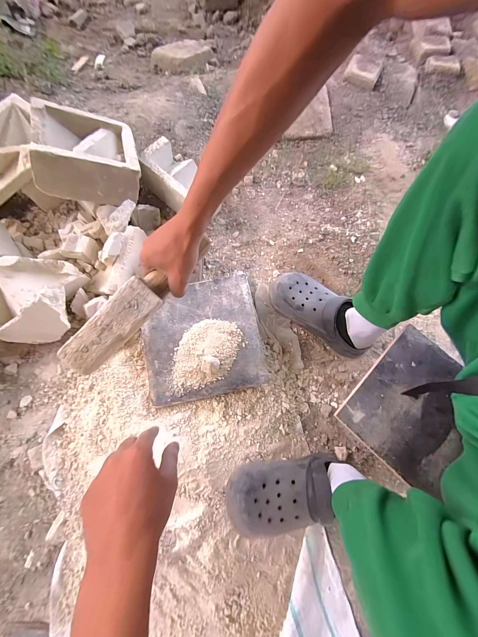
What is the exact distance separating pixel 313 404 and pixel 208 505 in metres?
0.296

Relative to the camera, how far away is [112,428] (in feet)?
1.558

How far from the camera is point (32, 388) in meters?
0.533

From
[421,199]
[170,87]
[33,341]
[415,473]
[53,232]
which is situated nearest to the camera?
[421,199]

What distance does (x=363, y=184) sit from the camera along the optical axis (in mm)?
724

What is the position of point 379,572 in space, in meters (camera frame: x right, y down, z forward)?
(0.114, 0.206, 0.202)

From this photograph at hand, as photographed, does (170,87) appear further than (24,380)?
Yes

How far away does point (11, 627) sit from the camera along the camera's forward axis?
1.445 ft

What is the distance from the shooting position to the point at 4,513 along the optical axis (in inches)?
19.12

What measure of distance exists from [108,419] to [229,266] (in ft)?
1.444

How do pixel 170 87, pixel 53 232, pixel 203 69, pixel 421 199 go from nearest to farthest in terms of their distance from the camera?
pixel 421 199, pixel 53 232, pixel 170 87, pixel 203 69

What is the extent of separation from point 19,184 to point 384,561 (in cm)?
88.6

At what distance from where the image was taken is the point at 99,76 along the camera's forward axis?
0.955 m

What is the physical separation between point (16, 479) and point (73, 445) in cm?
14.0

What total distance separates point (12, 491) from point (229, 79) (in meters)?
1.284

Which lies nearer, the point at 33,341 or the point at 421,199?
the point at 421,199

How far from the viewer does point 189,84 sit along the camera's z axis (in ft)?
2.631

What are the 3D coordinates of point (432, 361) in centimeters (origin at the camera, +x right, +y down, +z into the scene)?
(37.8, 8.5, 48.6)

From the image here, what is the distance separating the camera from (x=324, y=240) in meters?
0.679

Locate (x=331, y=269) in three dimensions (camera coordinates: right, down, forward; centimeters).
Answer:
(24.3, -12.8, 65.4)

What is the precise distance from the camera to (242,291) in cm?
56.0

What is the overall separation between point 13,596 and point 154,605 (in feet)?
0.899

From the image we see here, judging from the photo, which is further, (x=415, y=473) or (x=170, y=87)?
(x=170, y=87)
